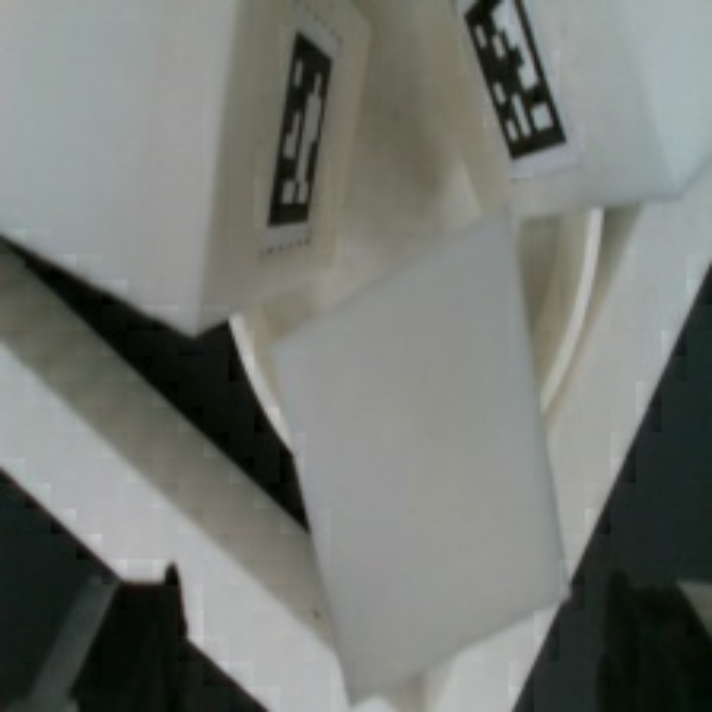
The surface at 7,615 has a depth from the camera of 7 in.
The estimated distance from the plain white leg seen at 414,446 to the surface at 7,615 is 7 in.
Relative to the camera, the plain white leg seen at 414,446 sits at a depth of 3 in.
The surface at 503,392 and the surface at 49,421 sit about 5 in from each other.
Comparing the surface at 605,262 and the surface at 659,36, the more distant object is the surface at 605,262.
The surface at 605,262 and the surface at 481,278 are 3 in apart.
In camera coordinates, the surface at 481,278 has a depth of 3 in.
